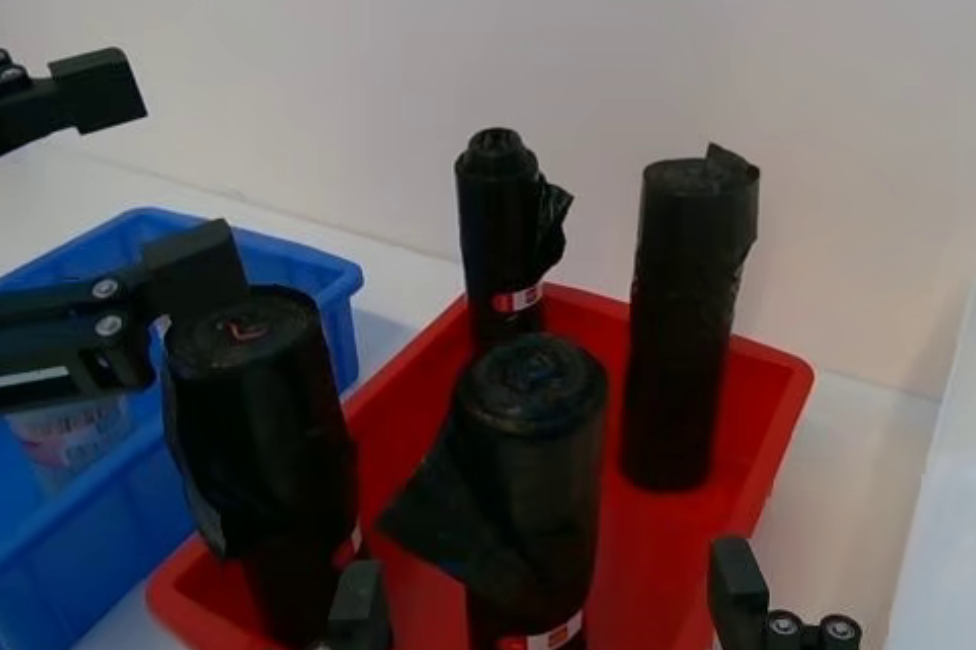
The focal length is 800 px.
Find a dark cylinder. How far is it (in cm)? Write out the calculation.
Location: (256, 432)
Edge pixels: (186, 491), (353, 447)
Size in the image = sqrt((353 - 186)^2 + (491 - 447)^2) = 173 px
Real size: about 5.5 cm
Depth = focal length * real size / size in the image = 800 * 5.5 / 173 = 25.4 cm
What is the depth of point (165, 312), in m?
0.166
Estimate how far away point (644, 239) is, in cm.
33.1
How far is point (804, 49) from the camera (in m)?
0.391
